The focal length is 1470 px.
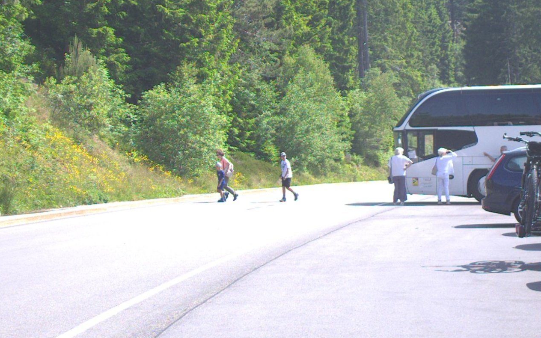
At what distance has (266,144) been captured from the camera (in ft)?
260

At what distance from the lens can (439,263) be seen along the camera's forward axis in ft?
60.4

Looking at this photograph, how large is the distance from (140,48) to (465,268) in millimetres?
53082

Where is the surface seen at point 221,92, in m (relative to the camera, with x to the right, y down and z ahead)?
(-2.14, -3.35, 64.61)

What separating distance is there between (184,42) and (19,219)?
37077 millimetres

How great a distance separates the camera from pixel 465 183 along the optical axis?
42.8 m

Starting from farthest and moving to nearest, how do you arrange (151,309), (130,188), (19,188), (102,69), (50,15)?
(50,15)
(102,69)
(130,188)
(19,188)
(151,309)

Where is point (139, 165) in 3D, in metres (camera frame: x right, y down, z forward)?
(-4.86, -0.13, 54.53)

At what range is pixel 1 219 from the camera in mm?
32135

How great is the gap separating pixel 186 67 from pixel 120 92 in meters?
9.35

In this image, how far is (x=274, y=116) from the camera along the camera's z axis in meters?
79.7

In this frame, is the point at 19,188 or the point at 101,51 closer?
the point at 19,188

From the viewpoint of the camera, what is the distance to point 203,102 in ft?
207

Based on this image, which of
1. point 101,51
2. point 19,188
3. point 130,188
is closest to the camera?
point 19,188

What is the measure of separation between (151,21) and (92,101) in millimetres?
16168

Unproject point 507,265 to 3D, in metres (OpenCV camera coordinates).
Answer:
(2.91, 1.17, 18.02)

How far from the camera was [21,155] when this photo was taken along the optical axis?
45536 mm

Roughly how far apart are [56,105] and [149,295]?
3921cm

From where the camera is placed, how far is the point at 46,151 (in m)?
48.1

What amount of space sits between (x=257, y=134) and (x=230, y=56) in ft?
30.2

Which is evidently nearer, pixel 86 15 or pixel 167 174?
pixel 167 174

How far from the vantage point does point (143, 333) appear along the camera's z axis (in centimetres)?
1185

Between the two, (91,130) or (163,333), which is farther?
(91,130)
